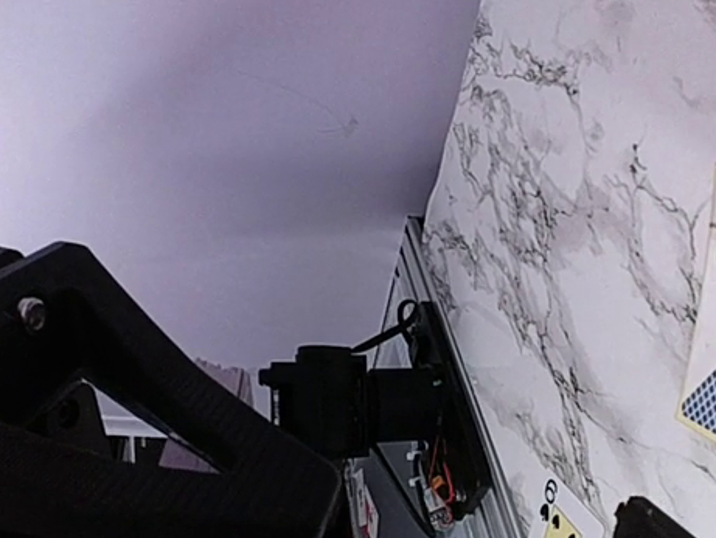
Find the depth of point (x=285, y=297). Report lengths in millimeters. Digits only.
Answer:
648
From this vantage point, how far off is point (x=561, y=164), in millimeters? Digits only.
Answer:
282
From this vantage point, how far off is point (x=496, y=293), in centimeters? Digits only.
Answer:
35.9
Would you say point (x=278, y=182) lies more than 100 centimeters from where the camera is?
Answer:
no
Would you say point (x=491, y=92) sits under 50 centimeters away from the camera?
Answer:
yes
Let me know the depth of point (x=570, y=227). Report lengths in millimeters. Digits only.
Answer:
270
